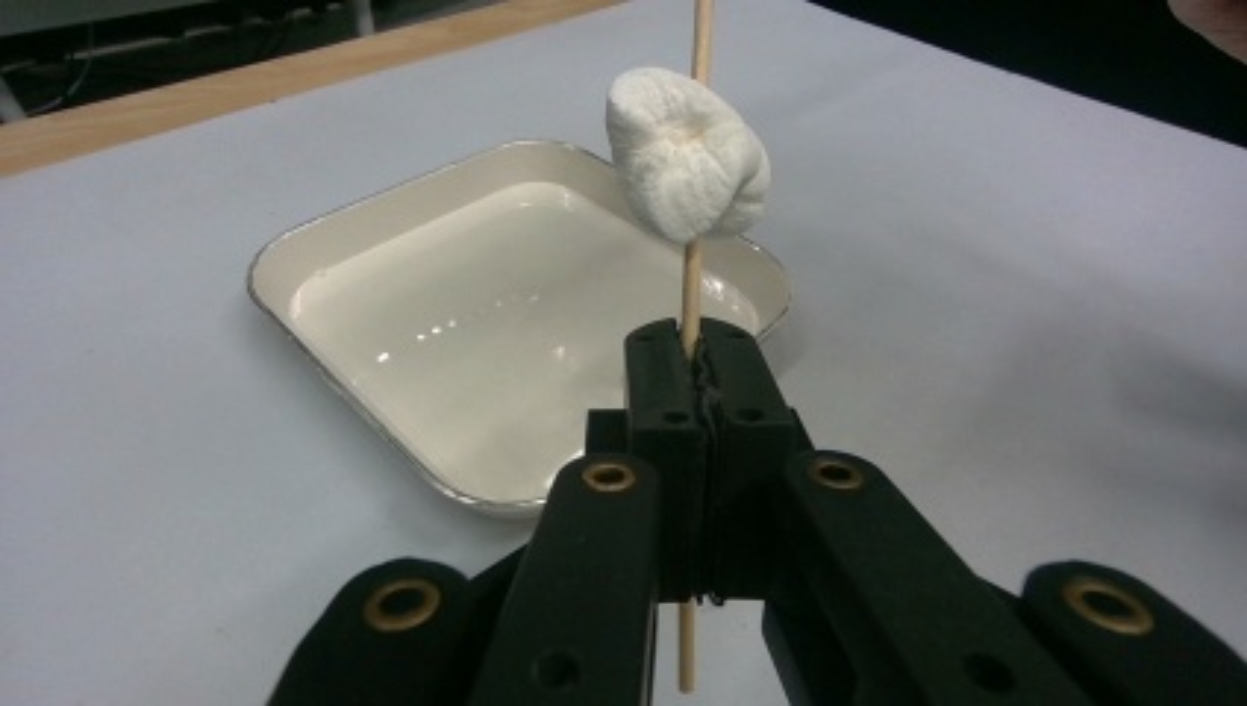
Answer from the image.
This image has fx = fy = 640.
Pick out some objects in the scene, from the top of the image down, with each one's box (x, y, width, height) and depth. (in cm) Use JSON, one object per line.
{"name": "white marshmallow", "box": [606, 68, 165, 176], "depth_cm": 11.3}
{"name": "white enamel tray", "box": [250, 141, 538, 377], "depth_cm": 23.5}

